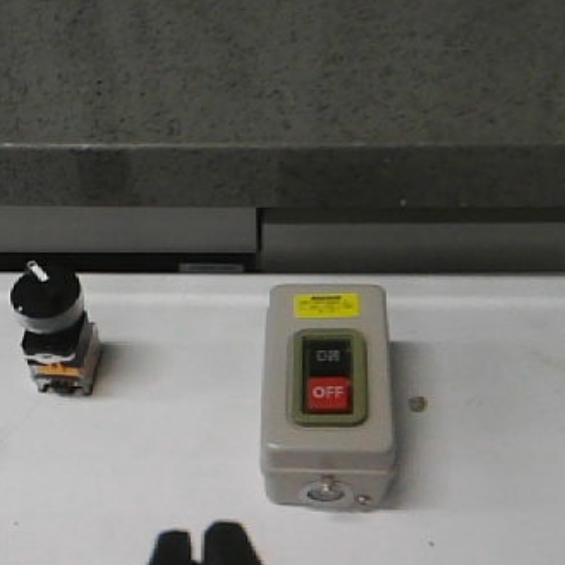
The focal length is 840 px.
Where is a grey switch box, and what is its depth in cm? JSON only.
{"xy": [328, 431], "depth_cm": 36.3}
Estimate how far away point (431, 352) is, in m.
0.448
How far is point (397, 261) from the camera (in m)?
0.484
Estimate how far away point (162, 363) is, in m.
0.458
